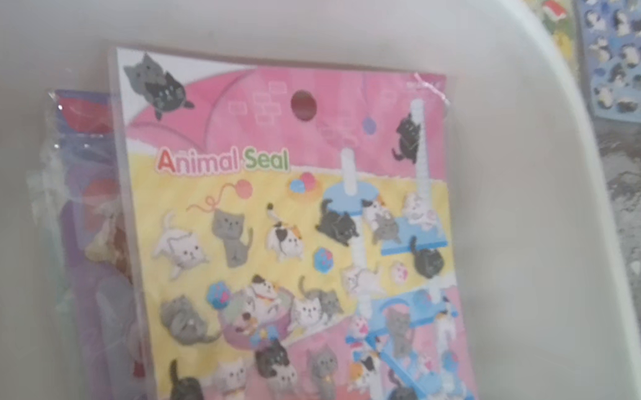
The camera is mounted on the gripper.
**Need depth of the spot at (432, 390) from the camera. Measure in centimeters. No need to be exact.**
12

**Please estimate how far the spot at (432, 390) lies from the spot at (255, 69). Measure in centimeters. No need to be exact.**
9

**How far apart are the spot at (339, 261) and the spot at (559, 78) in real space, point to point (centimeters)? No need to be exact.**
7

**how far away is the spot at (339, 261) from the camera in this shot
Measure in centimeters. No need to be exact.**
11

